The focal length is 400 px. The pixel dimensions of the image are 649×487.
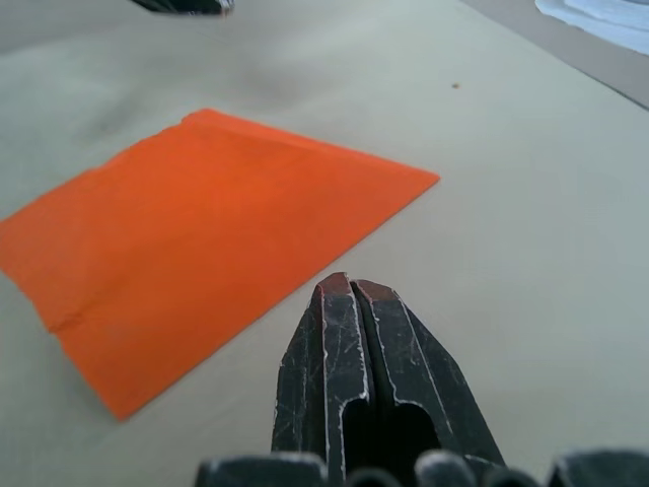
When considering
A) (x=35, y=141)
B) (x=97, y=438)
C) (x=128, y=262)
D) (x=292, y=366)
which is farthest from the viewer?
(x=35, y=141)

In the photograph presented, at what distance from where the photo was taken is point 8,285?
0.14 meters

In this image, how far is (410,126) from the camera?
172 millimetres

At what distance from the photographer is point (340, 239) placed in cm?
14.6

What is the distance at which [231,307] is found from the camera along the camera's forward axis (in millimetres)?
130

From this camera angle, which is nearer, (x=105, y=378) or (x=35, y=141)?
(x=105, y=378)

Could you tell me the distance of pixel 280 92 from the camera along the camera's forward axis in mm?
183

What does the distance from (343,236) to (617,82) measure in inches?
6.21

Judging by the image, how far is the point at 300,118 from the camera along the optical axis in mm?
175

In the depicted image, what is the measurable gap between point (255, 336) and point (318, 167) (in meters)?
0.07

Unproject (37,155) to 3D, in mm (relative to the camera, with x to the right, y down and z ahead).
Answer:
(-124, -37, 169)

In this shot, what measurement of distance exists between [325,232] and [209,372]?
0.06 metres

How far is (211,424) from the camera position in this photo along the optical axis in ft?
0.38

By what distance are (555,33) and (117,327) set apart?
0.813ft

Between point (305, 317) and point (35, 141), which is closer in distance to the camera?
point (305, 317)

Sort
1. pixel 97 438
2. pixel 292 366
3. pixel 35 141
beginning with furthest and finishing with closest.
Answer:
1. pixel 35 141
2. pixel 97 438
3. pixel 292 366

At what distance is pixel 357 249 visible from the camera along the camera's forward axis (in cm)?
14.3

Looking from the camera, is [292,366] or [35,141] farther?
[35,141]

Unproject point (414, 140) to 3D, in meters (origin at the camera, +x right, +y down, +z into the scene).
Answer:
(0.037, -0.043, 0.168)

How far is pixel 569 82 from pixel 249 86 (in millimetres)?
152

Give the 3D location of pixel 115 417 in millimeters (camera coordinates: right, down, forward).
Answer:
(-62, 52, 116)

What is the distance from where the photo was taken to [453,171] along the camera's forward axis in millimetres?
159

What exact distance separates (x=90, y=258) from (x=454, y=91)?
0.550 feet
